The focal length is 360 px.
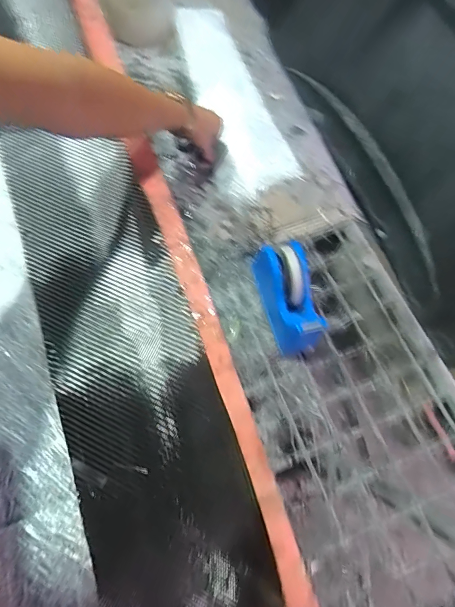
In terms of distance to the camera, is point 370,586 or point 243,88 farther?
point 243,88

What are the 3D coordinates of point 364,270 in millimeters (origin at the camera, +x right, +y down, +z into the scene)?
(238, -58, 627)

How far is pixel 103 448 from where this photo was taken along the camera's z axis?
1.369 ft

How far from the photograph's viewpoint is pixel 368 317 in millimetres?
593

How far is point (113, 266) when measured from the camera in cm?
47.8

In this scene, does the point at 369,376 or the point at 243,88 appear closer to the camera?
the point at 369,376

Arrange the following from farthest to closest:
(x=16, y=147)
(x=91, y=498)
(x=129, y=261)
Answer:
1. (x=16, y=147)
2. (x=129, y=261)
3. (x=91, y=498)

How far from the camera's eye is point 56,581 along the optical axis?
380mm

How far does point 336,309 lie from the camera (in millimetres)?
595

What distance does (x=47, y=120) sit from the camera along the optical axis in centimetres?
31.5

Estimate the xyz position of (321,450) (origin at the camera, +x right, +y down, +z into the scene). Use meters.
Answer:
(0.131, 0.205, 0.504)

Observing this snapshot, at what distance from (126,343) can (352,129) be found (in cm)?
128.3

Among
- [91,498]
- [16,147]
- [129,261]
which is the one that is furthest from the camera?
[16,147]

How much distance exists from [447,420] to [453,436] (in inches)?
0.87

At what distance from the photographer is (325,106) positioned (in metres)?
1.383

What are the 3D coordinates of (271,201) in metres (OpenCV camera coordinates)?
(0.080, -0.186, 0.657)

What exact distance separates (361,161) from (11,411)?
1279 millimetres

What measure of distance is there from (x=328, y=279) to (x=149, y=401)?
358 millimetres

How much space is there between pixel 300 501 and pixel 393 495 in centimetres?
12.3

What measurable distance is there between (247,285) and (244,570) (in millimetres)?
381

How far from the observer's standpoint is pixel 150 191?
0.502 metres

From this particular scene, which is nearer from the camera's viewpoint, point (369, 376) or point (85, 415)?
point (85, 415)

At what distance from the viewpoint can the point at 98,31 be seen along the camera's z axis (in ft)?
1.952
